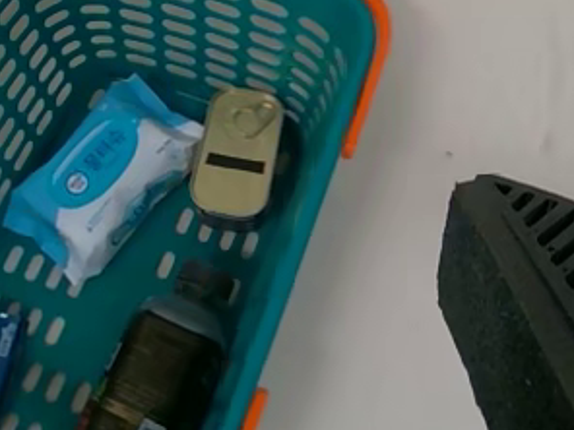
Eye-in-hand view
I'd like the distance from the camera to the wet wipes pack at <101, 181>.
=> roughly 0.53 metres
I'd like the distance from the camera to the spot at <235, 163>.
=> roughly 0.55 metres
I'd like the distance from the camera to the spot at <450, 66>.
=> roughly 0.48 metres
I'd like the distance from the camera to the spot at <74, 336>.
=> roughly 0.55 metres
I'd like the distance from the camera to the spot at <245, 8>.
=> roughly 0.50 metres
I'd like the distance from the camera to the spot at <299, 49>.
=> roughly 0.51 metres
